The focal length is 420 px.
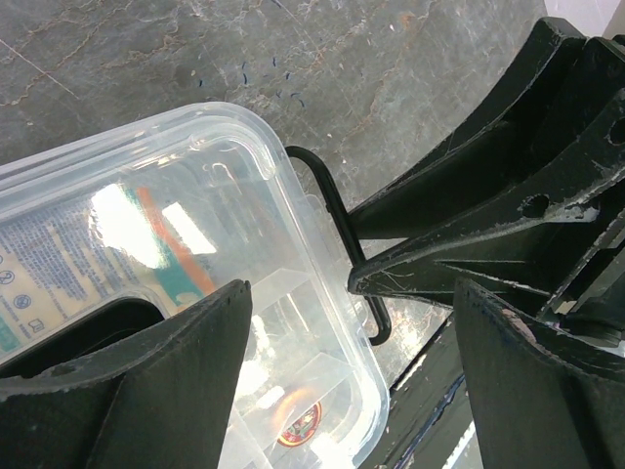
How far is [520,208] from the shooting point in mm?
137

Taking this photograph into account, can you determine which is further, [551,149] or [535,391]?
[551,149]

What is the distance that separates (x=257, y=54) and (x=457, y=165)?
7.39 inches

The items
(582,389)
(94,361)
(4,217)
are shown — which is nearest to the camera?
(582,389)

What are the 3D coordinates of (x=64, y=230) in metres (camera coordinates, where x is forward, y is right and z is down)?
(0.243, -0.134, -0.002)

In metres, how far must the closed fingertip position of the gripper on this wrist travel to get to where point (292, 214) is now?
0.040

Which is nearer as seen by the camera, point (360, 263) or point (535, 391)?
point (535, 391)

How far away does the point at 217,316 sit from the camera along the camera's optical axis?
0.384 ft

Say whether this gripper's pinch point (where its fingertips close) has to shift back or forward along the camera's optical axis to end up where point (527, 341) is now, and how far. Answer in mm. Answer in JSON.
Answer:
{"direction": "back", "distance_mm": 63}

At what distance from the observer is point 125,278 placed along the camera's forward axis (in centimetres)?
25.6

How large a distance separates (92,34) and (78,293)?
0.475 feet

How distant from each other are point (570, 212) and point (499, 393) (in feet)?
0.225

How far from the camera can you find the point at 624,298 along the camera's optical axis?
349 mm

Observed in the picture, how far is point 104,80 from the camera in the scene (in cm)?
25.2

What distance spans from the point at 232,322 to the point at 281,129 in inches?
8.19

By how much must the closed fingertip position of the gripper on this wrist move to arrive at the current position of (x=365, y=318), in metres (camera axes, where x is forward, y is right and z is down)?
(0.207, 0.033, 0.052)

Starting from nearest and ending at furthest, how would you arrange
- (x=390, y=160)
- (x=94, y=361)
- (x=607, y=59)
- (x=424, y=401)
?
(x=94, y=361)
(x=607, y=59)
(x=390, y=160)
(x=424, y=401)

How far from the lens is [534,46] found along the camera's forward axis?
15.2cm

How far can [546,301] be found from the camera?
0.159 meters

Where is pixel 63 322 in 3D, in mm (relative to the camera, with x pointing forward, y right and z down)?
(242, -134, 48)

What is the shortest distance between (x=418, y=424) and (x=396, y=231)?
0.900 feet

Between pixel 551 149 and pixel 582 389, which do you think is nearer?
pixel 582 389

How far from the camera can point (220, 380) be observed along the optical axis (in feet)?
0.392

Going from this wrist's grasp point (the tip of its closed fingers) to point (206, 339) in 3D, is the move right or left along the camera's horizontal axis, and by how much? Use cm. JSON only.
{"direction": "left", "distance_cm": 3.9}

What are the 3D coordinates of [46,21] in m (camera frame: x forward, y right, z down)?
(0.237, -0.140, -0.112)

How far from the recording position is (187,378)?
97 mm
